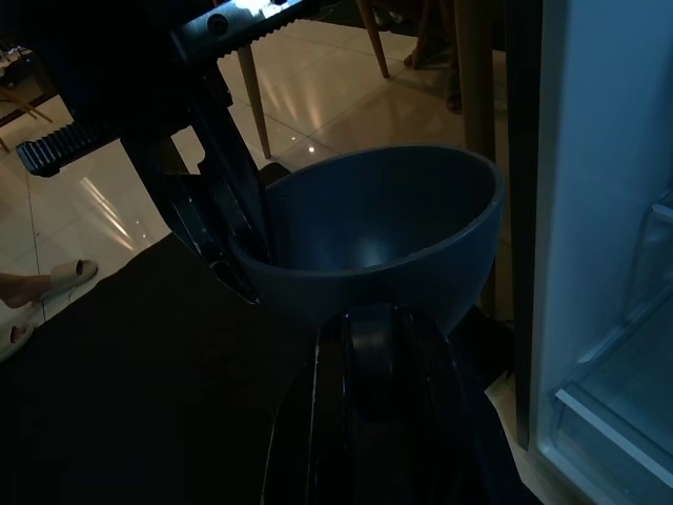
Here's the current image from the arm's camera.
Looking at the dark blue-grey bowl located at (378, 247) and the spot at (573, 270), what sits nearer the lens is the dark blue-grey bowl located at (378, 247).
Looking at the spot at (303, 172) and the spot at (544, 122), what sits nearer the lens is the spot at (303, 172).
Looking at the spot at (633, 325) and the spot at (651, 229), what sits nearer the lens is the spot at (651, 229).
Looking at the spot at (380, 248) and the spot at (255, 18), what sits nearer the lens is the spot at (255, 18).
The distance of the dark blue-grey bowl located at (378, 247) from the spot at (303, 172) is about 1.7in.
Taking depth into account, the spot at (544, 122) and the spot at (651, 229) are 8.0in apart.
